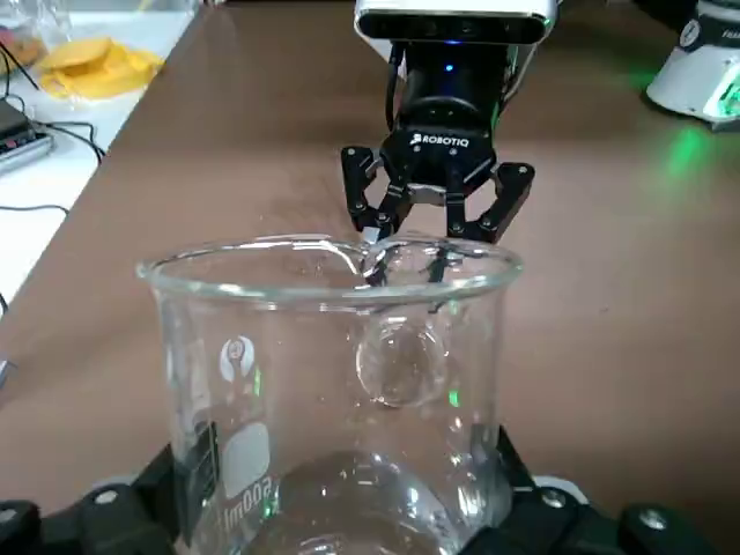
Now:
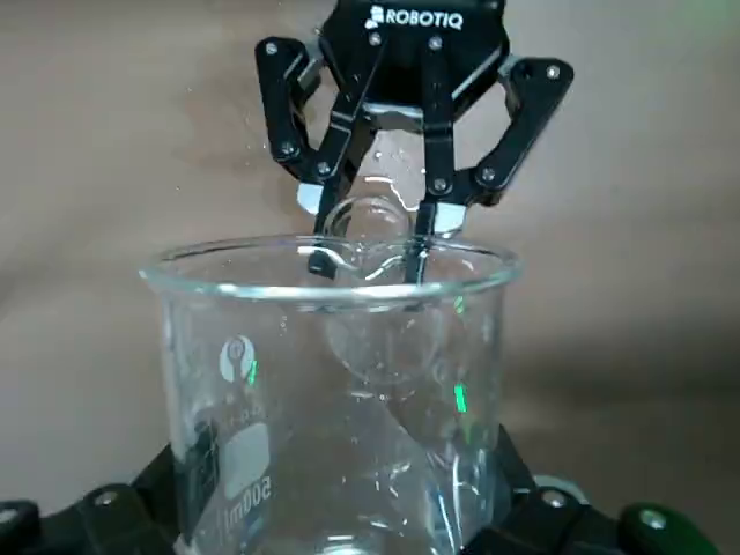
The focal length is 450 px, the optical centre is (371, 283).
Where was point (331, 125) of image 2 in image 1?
[388, 192]
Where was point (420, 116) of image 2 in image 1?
[444, 191]
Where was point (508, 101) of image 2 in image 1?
[496, 189]
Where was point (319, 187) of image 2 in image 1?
[377, 229]
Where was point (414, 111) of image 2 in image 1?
[440, 188]
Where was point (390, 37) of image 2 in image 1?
[426, 147]
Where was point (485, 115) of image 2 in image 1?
hidden
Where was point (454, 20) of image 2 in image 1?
[463, 142]
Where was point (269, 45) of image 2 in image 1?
[350, 150]
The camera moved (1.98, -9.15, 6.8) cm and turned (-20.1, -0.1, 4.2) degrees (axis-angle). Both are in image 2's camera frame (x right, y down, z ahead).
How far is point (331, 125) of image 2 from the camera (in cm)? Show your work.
In image 1: (388, 192)
Lens distortion: small
With the camera's turn undone = (388, 192) rotated by (20.1, 0.1, -4.2) degrees = (377, 6)
Shift in y = 6 - 125 = -119 px
Pixels from centre = 6 - 283 = -277 px
Depth = (focal length * move down - pixels from centre * move ahead) / shift = (450 * (-9.15) - (-277) * 6.8) / (-119) = (-4117.5 - (-1883.6)) / (-119) = -2233.9 / (-119) = 18.8 cm
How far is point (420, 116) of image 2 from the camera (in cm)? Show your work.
In image 1: (444, 191)
Lens distortion: small
With the camera's turn undone = (444, 191) rotated by (20.1, 0.1, -4.2) degrees = (442, -1)
Shift in y = -1 - 116 = -117 px
Pixels from centre = -1 - 283 = -284 px
Depth = (focal length * move down - pixels from centre * move ahead) / shift = (450 * (-9.15) - (-284) * 6.8) / (-117) = (-4117.5 - (-1931.2)) / (-117) = -2186.3 / (-117) = 18.7 cm
